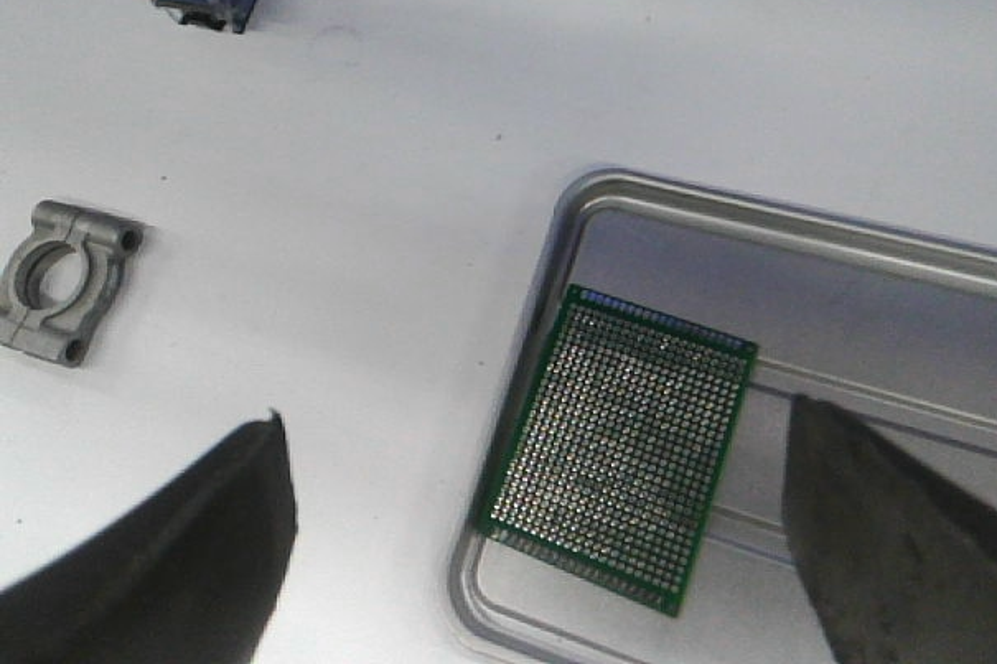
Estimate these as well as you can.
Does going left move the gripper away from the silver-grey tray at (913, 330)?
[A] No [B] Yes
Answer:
B
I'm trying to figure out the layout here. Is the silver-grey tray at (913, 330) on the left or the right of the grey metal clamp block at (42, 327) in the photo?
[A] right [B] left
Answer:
A
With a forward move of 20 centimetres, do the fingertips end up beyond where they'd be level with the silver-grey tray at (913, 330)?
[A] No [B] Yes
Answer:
B
